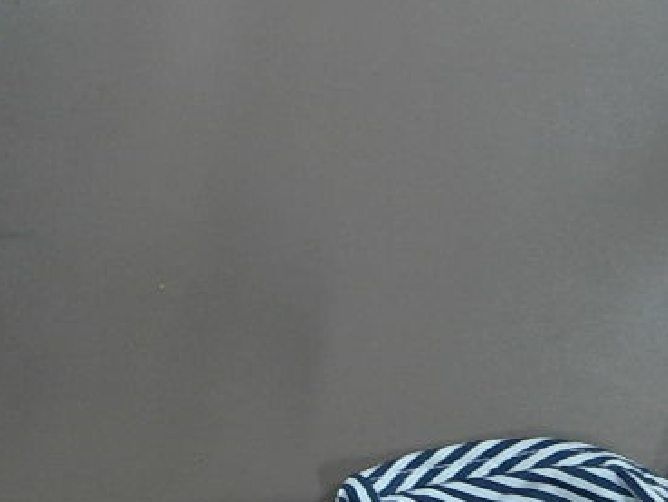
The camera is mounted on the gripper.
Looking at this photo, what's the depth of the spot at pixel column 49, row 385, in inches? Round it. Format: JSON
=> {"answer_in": 11}
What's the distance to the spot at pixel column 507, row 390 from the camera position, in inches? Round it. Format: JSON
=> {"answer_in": 12}
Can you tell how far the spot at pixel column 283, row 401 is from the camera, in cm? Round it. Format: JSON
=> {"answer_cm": 28}
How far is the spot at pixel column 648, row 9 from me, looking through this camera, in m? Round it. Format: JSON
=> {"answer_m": 0.36}
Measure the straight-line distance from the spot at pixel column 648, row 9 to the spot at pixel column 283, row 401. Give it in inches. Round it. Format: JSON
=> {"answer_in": 9}
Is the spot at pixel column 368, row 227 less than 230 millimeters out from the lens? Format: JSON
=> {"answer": false}
